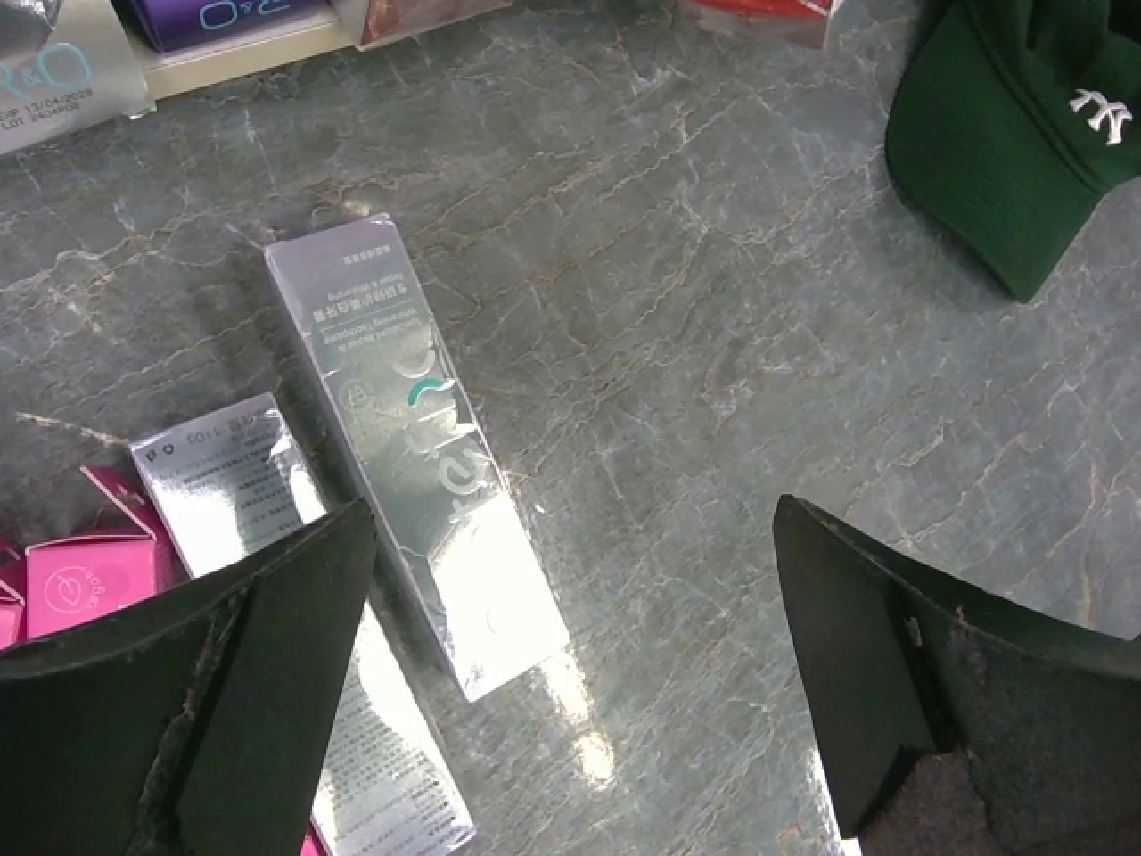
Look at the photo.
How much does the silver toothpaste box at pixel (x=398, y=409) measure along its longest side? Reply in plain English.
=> The longest side of the silver toothpaste box at pixel (x=398, y=409) is approximately 16.6 centimetres.
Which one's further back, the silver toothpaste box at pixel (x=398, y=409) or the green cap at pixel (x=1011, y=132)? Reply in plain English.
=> Out of the silver toothpaste box at pixel (x=398, y=409) and the green cap at pixel (x=1011, y=132), the one further from the camera is the green cap.
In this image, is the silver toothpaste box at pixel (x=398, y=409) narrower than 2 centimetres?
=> no
